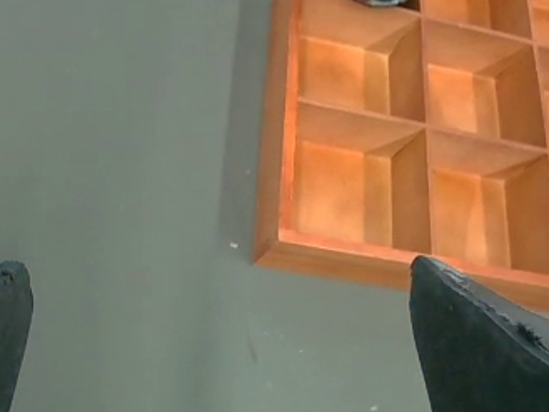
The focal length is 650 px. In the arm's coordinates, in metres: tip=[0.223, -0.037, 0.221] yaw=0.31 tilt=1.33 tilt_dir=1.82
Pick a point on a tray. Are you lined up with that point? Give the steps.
Tray: pixel (529, 127)
Going straight down, the gripper lands at: (123, 400)
Offset right in the image ≈ 0.254 m
Offset up in the image ≈ 0.180 m
Image right, in the arm's axes = (cos(yaw), sin(yaw)) = (cos(0.31), sin(0.31)) = (0.952, 0.305)
Image up, in the arm's axes = (-sin(yaw), cos(yaw)) = (-0.305, 0.952)
Move = offset right * image right + offset up * image up = 0.254 * (0.952, 0.305) + 0.180 * (-0.305, 0.952) = (0.187, 0.249) m
Target = tip + move = (0.223, -0.037) + (0.187, 0.249) = (0.410, 0.212) m
Distance to move = sqrt(0.187^2 + 0.249^2) = 0.311 m
Lined up (within 0.02 m)? 0.311 >= 0.02, so no
